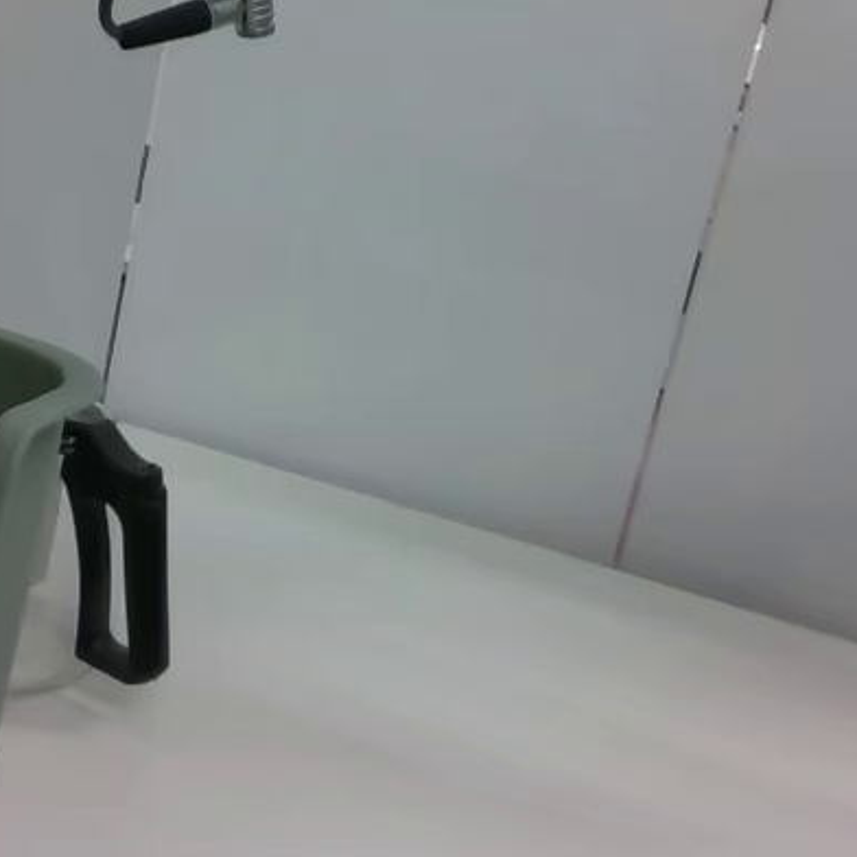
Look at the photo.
[request] how wide the black handle located at (106, 475) is?
[reply] Probably around 38 millimeters.
[request] How long is the black handle located at (106, 475) physically?
[reply] Approximately 110 millimeters.
[request] How far is the black handle located at (106, 475) from me, looking through this camera?
[reply] Maybe 538 millimeters.
